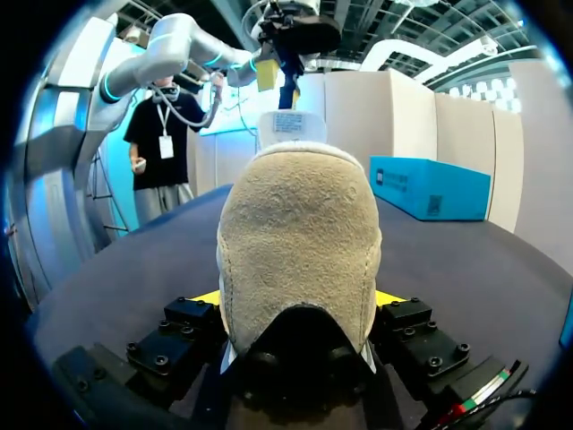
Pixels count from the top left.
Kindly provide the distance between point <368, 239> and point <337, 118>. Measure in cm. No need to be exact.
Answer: 195 centimetres
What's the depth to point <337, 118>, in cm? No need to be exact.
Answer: 169 centimetres
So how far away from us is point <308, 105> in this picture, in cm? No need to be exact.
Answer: 173 centimetres
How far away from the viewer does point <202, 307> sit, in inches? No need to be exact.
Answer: 3 inches
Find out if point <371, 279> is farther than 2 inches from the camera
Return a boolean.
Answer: true
